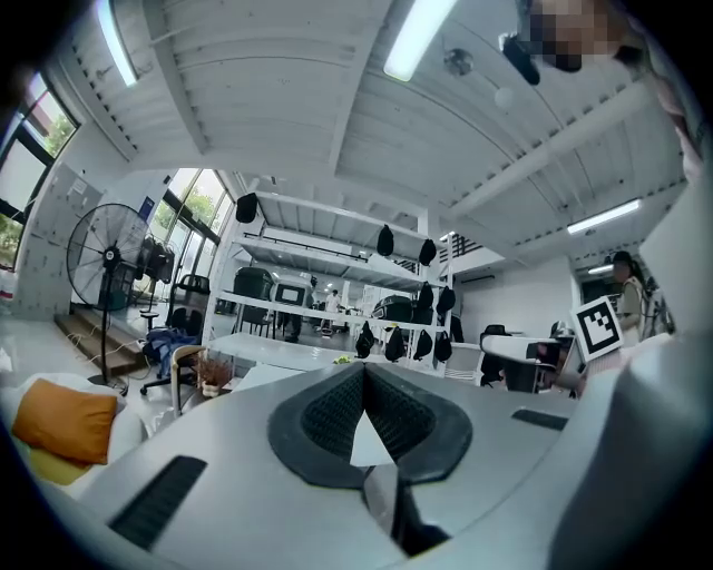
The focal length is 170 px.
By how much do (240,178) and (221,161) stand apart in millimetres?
3780

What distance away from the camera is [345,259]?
1.261 m

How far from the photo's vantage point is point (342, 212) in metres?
1.318

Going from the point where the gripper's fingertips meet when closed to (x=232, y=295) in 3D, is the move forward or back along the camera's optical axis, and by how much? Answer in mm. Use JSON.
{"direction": "forward", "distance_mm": 884}

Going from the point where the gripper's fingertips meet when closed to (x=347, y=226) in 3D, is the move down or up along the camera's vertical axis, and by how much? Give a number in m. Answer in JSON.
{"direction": "up", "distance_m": 0.591}

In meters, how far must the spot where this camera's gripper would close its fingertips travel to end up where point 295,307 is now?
1.098

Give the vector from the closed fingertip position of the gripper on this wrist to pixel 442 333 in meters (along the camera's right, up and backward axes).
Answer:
(0.747, -0.409, -1.289)

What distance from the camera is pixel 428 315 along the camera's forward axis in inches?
64.00

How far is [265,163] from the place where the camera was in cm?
175.9

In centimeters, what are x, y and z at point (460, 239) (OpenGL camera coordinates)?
(301.8, 127.6, -450.2)

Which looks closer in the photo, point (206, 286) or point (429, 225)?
point (206, 286)

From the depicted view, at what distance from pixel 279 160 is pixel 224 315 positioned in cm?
508.7

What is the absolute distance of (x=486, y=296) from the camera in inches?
166.64

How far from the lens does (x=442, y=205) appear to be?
236.0cm

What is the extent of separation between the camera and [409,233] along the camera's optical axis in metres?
1.483

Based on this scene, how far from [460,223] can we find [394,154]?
1.594 meters

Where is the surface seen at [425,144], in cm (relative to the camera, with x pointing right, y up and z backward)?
(72.6, 153.9, -148.2)

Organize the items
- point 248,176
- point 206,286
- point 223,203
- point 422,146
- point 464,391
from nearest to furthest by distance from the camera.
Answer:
point 464,391, point 206,286, point 422,146, point 248,176, point 223,203

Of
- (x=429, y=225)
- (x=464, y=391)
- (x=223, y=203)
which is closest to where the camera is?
(x=464, y=391)

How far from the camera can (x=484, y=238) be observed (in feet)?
8.728

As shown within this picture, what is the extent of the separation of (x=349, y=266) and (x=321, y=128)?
1.589m

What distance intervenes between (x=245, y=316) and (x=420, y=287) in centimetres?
237.1

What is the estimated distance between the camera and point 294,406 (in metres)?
0.054

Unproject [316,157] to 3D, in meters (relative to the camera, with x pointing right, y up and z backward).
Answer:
(-0.546, 1.613, -1.837)

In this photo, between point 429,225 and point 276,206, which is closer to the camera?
point 276,206

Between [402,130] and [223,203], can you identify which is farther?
[223,203]

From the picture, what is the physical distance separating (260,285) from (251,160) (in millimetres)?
1836
